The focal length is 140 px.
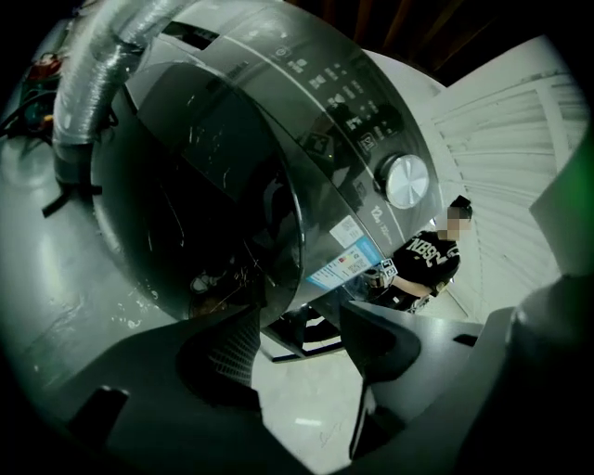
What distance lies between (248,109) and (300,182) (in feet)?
0.316

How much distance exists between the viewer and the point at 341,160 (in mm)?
134

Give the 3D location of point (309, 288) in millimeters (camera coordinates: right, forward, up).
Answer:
(19, 231, -89)

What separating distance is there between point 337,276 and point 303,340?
78.7 cm

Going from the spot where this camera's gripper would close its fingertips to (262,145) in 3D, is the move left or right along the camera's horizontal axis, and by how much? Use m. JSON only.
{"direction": "left", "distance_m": 0.046}

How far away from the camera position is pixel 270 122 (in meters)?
0.117

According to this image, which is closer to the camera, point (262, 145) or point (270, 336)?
point (262, 145)

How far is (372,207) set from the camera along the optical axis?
0.522 ft

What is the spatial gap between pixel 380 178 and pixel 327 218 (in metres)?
0.078

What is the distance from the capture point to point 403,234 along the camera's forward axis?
0.600 feet

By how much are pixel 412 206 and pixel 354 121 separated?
0.120 metres

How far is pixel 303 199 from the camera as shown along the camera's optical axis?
0.155 meters

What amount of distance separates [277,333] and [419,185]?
32.12 inches

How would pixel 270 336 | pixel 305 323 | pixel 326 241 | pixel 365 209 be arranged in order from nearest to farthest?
1. pixel 365 209
2. pixel 326 241
3. pixel 270 336
4. pixel 305 323

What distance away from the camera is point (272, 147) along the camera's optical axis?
0.425 feet

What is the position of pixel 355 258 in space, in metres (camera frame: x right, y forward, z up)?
(0.084, 0.200, -0.033)

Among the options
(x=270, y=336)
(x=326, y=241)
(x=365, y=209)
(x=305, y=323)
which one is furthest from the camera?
(x=305, y=323)

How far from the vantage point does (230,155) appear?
13.7cm

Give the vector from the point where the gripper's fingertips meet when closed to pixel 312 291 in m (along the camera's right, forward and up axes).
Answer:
(0.017, 0.130, -0.046)

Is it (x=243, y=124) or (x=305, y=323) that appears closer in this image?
(x=243, y=124)

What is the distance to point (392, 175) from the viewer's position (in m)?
0.126

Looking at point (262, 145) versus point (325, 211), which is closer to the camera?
point (262, 145)

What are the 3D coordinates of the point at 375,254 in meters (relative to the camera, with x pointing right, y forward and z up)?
(0.118, 0.199, -0.028)

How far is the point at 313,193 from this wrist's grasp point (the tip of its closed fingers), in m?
0.110

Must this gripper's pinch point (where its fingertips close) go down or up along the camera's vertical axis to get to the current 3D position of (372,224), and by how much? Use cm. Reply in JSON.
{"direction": "up", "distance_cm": 6.9}

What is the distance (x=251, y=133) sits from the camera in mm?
123

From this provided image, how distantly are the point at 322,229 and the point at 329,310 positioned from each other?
40.4cm
